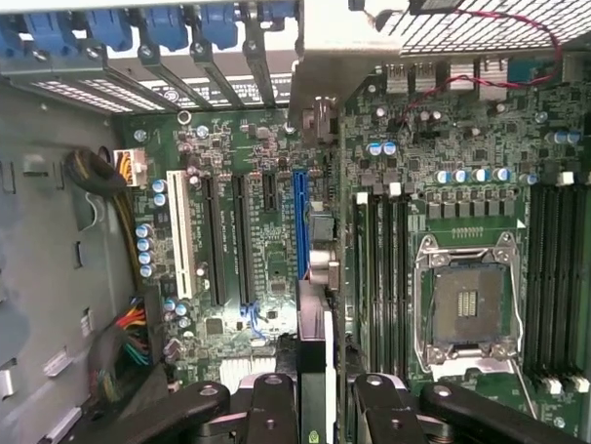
Between pixel <369, 83> and the empty CPU socket at <467, 303>, what's the distance? A string stretched from pixel <369, 83> to the empty CPU socket at <467, 303> would measure 16.8 cm.
Between the motherboard at <473, 137> and pixel <141, 302>, what's the distance? A string stretched from the motherboard at <473, 137> to pixel <141, 302> would measure 24.3 cm.
Between pixel <19, 172> and pixel <435, 279>, what's the distance? A string stretched from pixel <19, 172> to pixel <435, 279> would measure 25.0 cm.
Between pixel <536, 223> and pixel <100, 384>, what's the distance? A string stretched from pixel <536, 223> to pixel <100, 384> would measure 29.2 cm.
Tell me the distance from the viewpoint to the motherboard at <473, 137>. The distance between the lens and the motherboard at <473, 137> is 25.2 cm.
pixel <19, 172> or the empty CPU socket at <467, 303> nearer to camera From the camera's viewpoint, the closer of pixel <19, 172> and the empty CPU socket at <467, 303> is pixel <19, 172>.
How much distance separates the camera from pixel <435, 279>? The photo places pixel <435, 279> at a depth of 26.9 cm.
Can you tell how far pixel <141, 302> is from the camera? Relative to the camera, pixel <141, 302> sits at a depth of 24.8 cm.
